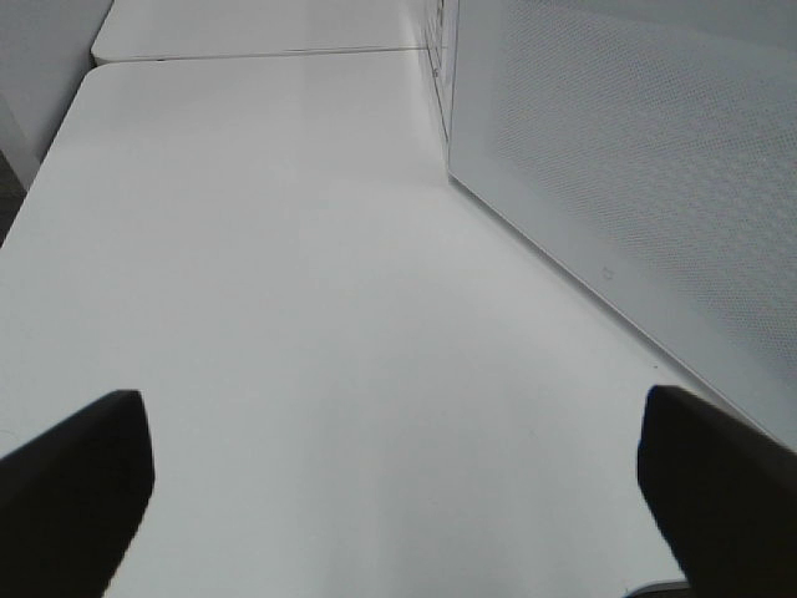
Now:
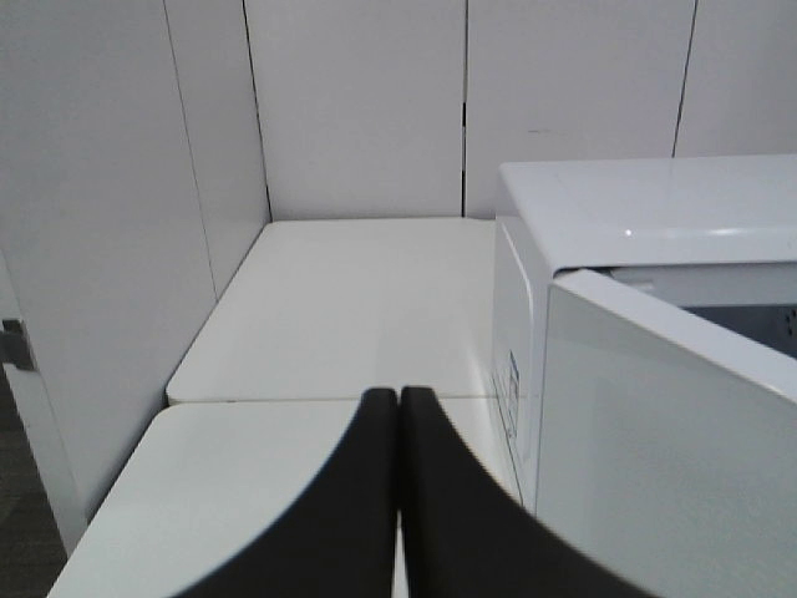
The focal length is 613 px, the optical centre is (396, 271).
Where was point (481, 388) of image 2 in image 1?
[412, 39]
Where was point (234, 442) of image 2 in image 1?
[171, 94]
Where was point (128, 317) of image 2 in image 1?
out of view
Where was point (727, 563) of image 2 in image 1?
[602, 116]
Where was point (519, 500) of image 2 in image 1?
[443, 129]
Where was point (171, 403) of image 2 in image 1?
[99, 62]
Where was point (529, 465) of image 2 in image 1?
[449, 80]
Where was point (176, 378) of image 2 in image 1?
[99, 40]
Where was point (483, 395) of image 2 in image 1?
[414, 46]
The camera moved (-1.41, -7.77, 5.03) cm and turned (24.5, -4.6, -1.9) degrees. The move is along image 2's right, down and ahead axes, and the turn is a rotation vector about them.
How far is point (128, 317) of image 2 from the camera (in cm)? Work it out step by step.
Match in image 1: out of view, so can't triangulate
Depth ≈ 63.3 cm
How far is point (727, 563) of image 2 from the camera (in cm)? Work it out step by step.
Match in image 1: (602, 116)
Lens distortion: small
Corrected for the turn = (602, 116) rotated by (-24.5, 4.6, 1.9) degrees = (657, 390)
Parallax in y = 390 − 563 = -173 px
Pixels from centre = 390 − 271 = 119 px
Depth = (focal length × move down − pixels from centre × move ahead) / parallax = (613 × (-7.77) − 119 × 5.03) / (-173) = (-4763.01 − 598.57) / (-173) = -5361.58 / (-173) = 31.0 cm
